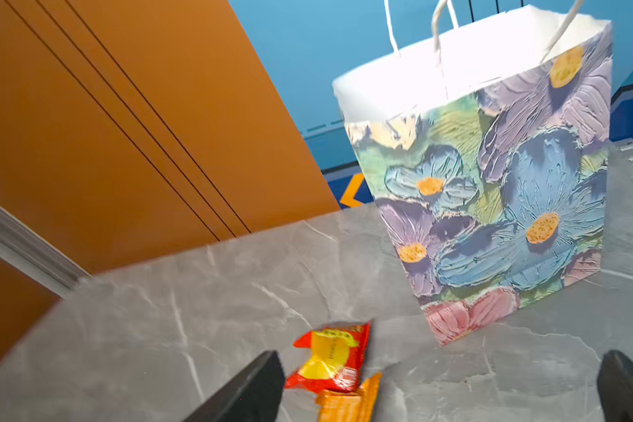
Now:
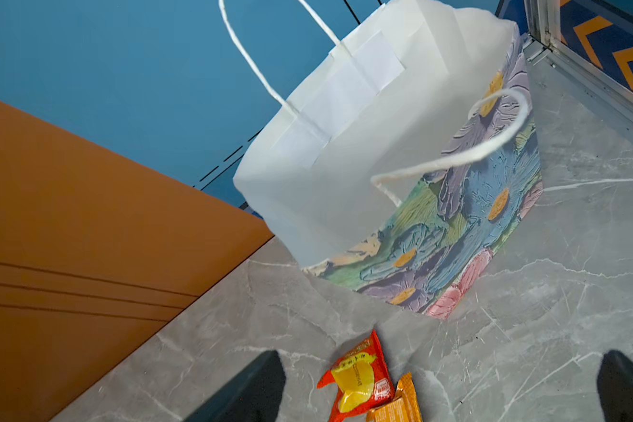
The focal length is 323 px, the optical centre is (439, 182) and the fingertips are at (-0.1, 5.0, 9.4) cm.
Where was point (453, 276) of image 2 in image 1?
[468, 284]
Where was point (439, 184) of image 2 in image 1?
[488, 122]
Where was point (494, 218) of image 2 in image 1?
[533, 245]
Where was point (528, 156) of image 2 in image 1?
[592, 197]
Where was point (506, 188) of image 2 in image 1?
[556, 214]
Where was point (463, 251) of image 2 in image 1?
[489, 253]
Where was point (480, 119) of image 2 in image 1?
[548, 86]
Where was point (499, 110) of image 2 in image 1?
[571, 100]
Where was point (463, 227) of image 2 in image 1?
[497, 213]
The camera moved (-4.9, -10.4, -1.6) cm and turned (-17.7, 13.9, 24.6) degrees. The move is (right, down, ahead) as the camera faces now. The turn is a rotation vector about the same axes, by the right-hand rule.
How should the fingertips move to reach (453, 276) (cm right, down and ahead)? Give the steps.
In image 1: (468, 284)
Lens distortion: small
Corrected for the turn = (468, 284) rotated by (17.7, -13.9, -24.6) degrees = (409, 180)
Shift in y = 180 - 276 = -96 px
Pixels from centre = 180 - 182 = -2 px
Depth = (focal length * move down - pixels from centre * move ahead) / shift = (323 * (-10.4) - (-2) * (-1.6)) / (-96) = (-3359.2 - 3.2) / (-96) = -3362.4 / (-96) = 35.0 cm
Right of the camera ~ 1.5 cm
Down from the camera ~ 9.5 cm
From the fingertips = (right, down, depth) - fingertips = (1.5, 9.5, 35.0) - (-0.1, 5.0, 9.4) = (1.6, 4.5, 25.6) cm
Between the fingers? no
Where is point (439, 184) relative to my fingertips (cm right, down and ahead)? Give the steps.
In image 1: (488, 122)
Lens distortion: small
Corrected for the turn = (488, 122) rotated by (17.7, -13.9, -24.6) degrees = (356, 11)
Shift in y = 11 - 184 = -173 px
Pixels from centre = 11 - 182 = -171 px
Depth = (focal length * move down - pixels from centre * move ahead) / shift = (323 * (-10.4) - (-171) * (-1.6)) / (-173) = (-3359.2 - 273.6) / (-173) = -3632.8 / (-173) = 21.0 cm
Right of the camera = (x - centre x) * depth / focal length = (439 - 439) * 21.0 / 323 = 0.0 cm
Down from the camera = (y - centre y) * depth / focal length = (184 - 182) * 21.0 / 323 = 0.1 cm
From the fingertips = (right, down, depth) - fingertips = (0.0, 0.1, 21.0) - (-0.1, 5.0, 9.4) = (0.1, -4.9, 11.6) cm
Between the fingers? no
